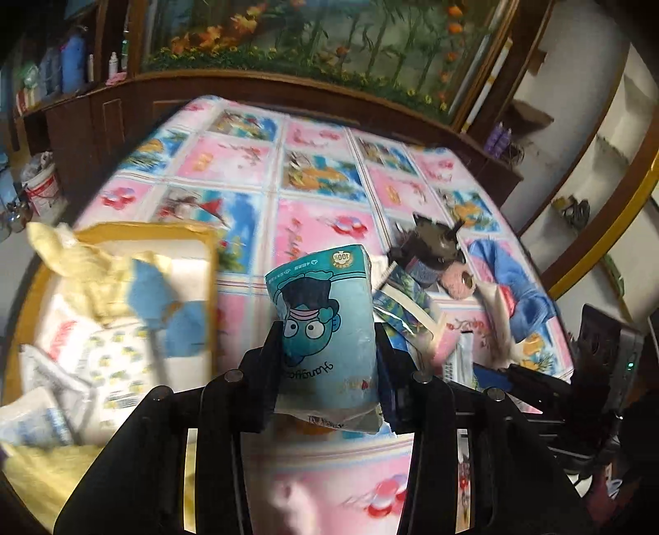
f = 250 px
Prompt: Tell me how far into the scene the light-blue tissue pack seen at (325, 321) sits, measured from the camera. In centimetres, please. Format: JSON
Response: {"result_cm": 10.6}

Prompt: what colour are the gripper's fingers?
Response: black

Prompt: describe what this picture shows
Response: A black gripper holds a teal packet with a cartoon face over a table with a patterned cloth, with a box of soft items and packets on the left and a pile of plush toys and other items on the right.

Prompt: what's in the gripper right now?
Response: a packet with a cartoon face

